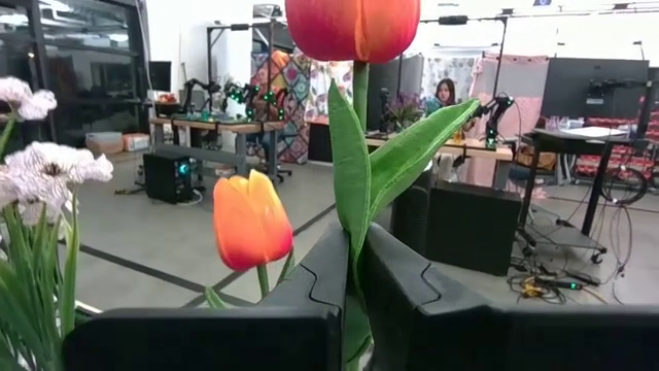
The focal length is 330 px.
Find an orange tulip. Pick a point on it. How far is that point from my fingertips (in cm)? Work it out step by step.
Where the fingertips would meet: at (360, 238), depth ≈ 10.9 cm
Orange tulip: at (250, 220), depth ≈ 14.8 cm
Ahead = object depth − fingertip depth = 14.8 − 10.9 = 3.9 cm
Right of the fingertips ≈ -4.5 cm
Down from the fingertips ≈ -0.2 cm
Distance = √(ahead² + right² + down²) = √(3.9² + (-4.5)² + (-0.2)²) = 6.0 cm
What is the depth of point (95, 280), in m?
2.034
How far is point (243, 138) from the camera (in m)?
3.191
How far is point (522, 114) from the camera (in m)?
3.373
